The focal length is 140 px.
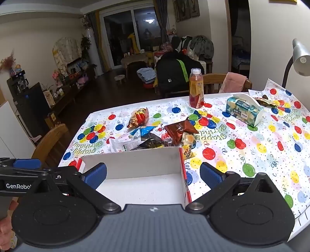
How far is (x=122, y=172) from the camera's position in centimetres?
40.7

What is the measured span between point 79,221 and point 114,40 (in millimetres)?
5292

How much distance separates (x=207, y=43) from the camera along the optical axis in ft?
5.88

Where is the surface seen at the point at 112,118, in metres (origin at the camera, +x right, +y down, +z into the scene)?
(-0.205, -0.053, 0.709)

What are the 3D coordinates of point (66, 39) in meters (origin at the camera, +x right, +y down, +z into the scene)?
(-2.283, -2.352, 2.750)

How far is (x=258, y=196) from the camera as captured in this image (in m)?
0.05

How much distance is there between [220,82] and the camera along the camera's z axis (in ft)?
3.19

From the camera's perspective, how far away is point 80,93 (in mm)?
3358

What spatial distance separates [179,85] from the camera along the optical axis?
2038mm

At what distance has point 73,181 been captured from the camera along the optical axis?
0.239 ft

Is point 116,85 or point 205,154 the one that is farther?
point 116,85

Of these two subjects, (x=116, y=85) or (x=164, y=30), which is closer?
(x=116, y=85)

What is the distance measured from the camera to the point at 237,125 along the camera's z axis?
20.90 inches

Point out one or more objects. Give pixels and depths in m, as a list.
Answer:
- wooden chair [50,143]: 0.655 m
- orange-red chip bag [138,117]: 0.587 m
- tissue box [244,110]: 0.509 m
- white packet [126,144]: 0.503 m
- yellow candy packet [188,152]: 0.439 m
- empty white cardboard box [132,163]: 0.385 m

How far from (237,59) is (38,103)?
13.884 ft

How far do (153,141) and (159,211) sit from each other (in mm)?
448

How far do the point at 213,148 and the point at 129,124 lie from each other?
34.3 cm

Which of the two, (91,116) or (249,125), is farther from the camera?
(91,116)
